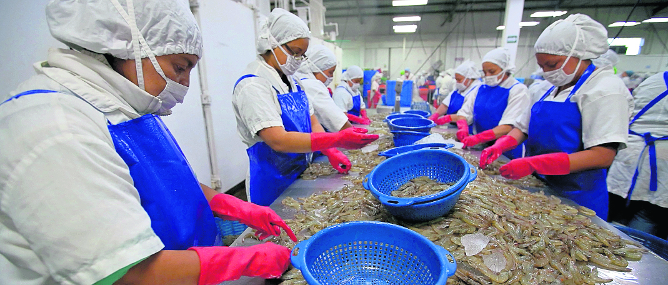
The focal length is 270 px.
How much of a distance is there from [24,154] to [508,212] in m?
2.15

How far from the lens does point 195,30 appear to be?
114 centimetres

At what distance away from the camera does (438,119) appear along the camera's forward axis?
5.43 meters

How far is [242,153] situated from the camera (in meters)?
5.45

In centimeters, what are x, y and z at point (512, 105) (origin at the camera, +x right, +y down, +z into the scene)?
(241, -50, 366)

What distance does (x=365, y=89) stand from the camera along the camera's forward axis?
502 inches

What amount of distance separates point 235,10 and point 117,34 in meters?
4.42

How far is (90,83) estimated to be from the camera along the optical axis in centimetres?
89

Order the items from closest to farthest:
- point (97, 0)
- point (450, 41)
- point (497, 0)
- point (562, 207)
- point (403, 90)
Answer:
point (97, 0) → point (562, 207) → point (403, 90) → point (497, 0) → point (450, 41)

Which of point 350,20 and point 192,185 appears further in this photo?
point 350,20

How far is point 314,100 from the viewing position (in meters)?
3.51

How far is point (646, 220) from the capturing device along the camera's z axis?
3.08 m

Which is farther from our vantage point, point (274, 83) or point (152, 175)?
point (274, 83)

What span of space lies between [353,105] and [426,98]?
7.82 m

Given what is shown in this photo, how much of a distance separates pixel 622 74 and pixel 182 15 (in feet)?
42.9

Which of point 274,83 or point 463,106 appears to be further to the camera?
point 463,106

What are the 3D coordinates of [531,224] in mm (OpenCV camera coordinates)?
(1178, 486, 1612)

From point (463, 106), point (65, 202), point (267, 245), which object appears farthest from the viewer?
point (463, 106)

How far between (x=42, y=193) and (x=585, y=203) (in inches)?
128

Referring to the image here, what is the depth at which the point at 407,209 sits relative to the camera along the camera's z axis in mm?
1453

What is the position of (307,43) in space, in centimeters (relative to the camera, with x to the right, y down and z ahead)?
(-23, -88, 241)

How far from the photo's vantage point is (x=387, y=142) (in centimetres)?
373

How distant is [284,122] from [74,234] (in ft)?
5.92
